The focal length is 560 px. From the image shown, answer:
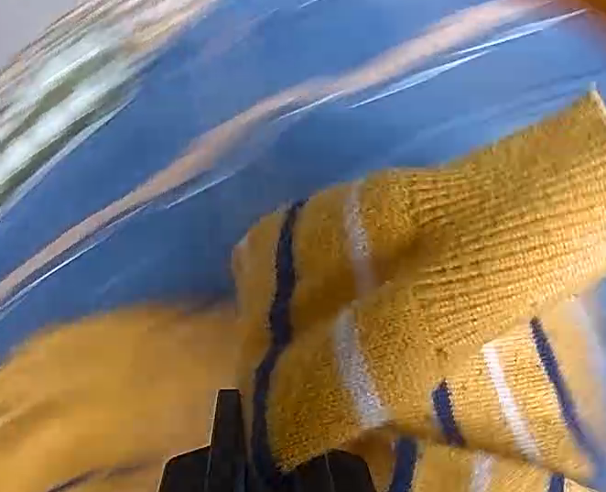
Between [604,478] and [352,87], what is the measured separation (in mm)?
300

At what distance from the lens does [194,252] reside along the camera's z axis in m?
0.366

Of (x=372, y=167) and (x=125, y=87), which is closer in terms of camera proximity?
(x=372, y=167)

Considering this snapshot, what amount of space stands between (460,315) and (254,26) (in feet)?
1.655

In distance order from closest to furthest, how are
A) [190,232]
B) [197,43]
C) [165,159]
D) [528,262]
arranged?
1. [528,262]
2. [190,232]
3. [165,159]
4. [197,43]

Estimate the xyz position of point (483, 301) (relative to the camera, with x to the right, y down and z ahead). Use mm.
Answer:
(34, 10, 101)

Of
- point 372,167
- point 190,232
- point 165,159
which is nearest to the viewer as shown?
point 372,167

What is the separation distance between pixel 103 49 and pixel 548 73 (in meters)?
0.477

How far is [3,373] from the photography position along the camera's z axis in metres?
0.394

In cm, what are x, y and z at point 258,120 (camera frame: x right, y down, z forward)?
(-3.3, -9.5, 41.8)

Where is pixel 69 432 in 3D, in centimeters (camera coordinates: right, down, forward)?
(-14.5, 11.7, 31.7)

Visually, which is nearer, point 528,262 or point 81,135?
point 528,262

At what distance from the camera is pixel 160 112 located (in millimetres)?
524

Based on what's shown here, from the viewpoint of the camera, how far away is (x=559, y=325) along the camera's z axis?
0.209 metres

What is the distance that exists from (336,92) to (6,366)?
1.080 ft

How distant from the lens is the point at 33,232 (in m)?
0.523

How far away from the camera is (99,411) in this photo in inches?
12.46

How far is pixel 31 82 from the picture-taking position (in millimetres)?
575

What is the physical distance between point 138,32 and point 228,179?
1.677ft

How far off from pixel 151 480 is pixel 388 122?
24.9 cm

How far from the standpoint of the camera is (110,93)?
59.4 cm

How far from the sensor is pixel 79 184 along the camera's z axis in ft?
1.733
